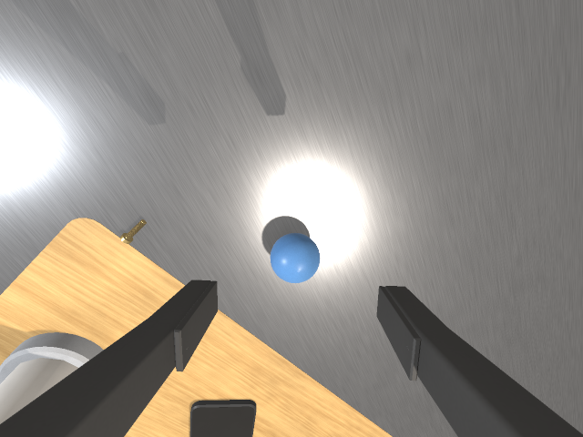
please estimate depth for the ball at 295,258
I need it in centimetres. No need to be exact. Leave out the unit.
22
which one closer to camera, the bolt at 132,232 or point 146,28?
point 146,28
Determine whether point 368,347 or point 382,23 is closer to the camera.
point 382,23
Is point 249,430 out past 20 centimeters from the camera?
yes
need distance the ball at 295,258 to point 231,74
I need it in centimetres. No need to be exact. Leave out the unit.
14
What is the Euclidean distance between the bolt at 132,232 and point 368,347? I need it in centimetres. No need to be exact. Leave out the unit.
27
